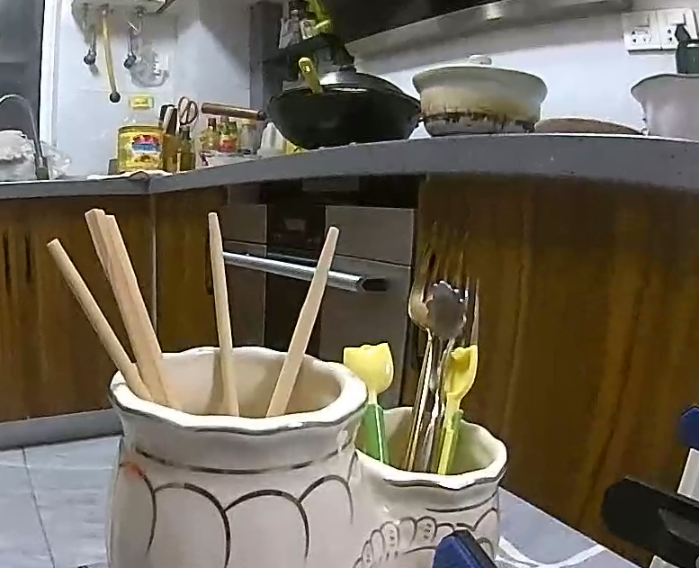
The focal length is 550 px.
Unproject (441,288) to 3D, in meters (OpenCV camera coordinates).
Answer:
(0.047, 0.001, 0.281)

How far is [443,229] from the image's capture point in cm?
67.9

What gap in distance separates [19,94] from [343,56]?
1.244m

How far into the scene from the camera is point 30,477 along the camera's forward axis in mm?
1212

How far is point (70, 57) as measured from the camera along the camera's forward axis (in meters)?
1.819

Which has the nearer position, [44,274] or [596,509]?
[596,509]

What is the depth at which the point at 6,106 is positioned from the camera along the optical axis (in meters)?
1.683

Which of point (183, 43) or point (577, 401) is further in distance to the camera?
point (183, 43)

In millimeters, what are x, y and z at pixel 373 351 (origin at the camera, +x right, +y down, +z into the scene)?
(12, 32, 270)

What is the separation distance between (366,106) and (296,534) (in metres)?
1.108

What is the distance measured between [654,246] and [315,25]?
142.0 centimetres

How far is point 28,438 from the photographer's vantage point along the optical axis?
53.59 inches

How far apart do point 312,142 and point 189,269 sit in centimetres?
44.3

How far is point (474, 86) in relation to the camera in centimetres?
87.6

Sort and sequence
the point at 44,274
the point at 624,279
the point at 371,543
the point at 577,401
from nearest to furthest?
the point at 371,543 < the point at 624,279 < the point at 577,401 < the point at 44,274

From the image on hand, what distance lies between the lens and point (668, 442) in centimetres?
43.6

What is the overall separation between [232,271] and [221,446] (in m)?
1.029

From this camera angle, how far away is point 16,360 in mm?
1330

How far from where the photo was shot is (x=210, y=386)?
0.671 ft

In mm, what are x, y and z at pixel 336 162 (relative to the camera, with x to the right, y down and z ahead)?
(-14, -177, 801)

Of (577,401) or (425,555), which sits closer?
(425,555)

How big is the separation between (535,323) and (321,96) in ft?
2.460

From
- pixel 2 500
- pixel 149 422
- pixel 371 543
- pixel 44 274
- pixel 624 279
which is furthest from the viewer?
pixel 44 274
